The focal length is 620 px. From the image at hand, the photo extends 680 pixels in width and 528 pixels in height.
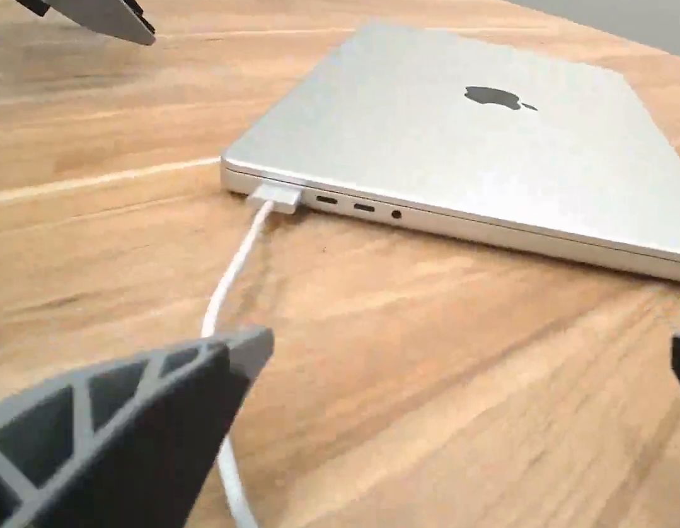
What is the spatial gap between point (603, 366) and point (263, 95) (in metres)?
0.253

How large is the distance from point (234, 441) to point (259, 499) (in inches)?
0.71

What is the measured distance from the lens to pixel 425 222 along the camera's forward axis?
239 millimetres

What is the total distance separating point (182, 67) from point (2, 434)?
0.344 m

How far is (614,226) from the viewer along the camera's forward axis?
0.769 feet

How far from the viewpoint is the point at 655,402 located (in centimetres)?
17.8

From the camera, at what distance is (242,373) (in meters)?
0.109

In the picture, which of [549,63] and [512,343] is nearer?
[512,343]

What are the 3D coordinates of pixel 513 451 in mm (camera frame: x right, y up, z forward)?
(44, -50, 160)

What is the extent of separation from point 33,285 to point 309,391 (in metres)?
0.093

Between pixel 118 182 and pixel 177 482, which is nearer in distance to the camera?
pixel 177 482

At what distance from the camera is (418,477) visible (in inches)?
6.03

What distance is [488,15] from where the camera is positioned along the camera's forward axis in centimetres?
71.7

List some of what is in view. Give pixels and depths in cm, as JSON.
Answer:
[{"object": "MacBook", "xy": [483, 164], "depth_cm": 27.3}]

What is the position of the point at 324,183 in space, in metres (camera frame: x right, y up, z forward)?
(-0.008, 0.031, 0.242)

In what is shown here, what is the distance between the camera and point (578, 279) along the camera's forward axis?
0.232 meters

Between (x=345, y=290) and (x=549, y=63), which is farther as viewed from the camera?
(x=549, y=63)

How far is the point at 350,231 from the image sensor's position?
0.244 meters
